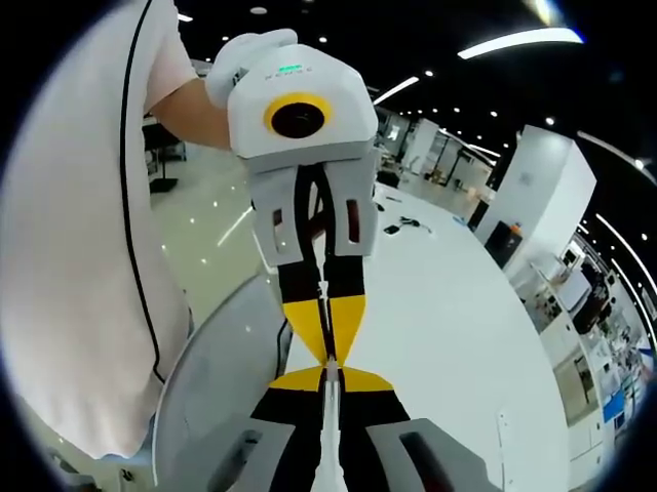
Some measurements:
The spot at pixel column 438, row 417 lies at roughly 13.5 inches from the camera.
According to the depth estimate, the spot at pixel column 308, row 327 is 5.3 inches from the camera.
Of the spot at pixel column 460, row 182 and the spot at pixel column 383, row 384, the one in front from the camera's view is the spot at pixel column 383, row 384.
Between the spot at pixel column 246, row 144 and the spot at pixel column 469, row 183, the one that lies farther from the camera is the spot at pixel column 469, row 183.
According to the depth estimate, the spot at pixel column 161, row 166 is 106.6 inches from the camera.
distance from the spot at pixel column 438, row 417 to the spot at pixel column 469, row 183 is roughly 288.1 inches
